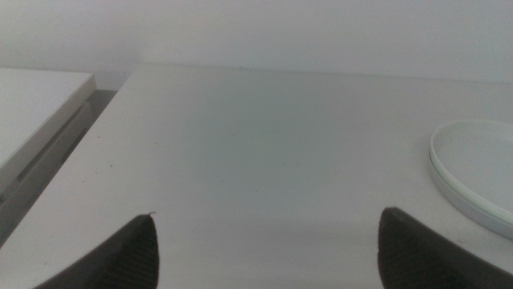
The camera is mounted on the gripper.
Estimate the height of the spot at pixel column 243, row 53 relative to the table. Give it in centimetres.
2.7 centimeters.

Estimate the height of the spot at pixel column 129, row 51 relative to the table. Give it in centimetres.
1.8 centimeters.

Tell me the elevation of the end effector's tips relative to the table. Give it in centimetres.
14.9 centimeters.

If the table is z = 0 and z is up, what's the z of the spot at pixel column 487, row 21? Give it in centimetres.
9.8 centimeters.

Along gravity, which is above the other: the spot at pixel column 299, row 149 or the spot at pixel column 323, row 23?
The spot at pixel column 323, row 23.

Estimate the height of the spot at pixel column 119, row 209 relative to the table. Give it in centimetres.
0.0 centimeters.

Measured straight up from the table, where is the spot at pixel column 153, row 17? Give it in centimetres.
7.6 centimeters.

